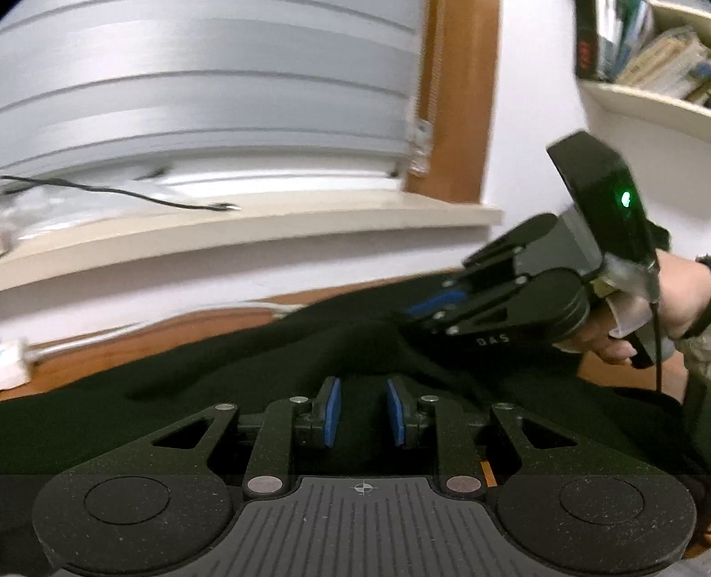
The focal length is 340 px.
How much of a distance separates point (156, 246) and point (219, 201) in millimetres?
114

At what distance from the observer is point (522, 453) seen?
6.3 centimetres

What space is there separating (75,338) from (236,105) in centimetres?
33.6

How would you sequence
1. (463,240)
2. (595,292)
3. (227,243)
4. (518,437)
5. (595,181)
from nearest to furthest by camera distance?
(518,437) < (595,181) < (595,292) < (227,243) < (463,240)

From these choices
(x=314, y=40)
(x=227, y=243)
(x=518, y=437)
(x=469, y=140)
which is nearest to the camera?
(x=518, y=437)

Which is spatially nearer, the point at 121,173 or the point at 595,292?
the point at 595,292

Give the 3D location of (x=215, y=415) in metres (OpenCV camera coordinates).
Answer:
(-0.040, 0.036, 0.086)

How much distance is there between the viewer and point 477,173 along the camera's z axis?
1.647 feet

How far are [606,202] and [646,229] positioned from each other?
1.08 inches

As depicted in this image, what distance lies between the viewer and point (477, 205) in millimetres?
524

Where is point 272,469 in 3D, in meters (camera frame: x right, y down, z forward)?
(-0.018, 0.038, 0.063)

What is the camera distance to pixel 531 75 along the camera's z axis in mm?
497

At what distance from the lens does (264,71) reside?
14.25 inches

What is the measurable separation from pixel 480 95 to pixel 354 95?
0.638ft

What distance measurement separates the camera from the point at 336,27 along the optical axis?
1.237ft

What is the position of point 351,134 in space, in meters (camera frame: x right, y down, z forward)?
(-0.007, -0.229, 0.467)

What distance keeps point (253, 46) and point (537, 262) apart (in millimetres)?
408

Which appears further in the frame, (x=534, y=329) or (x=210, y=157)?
(x=210, y=157)

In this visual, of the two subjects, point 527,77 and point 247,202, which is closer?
point 247,202

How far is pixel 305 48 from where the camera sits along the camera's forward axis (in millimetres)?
373

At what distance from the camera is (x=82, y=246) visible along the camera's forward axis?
9.21 inches

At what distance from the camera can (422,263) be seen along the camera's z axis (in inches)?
20.90

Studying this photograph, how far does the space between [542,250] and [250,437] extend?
200mm
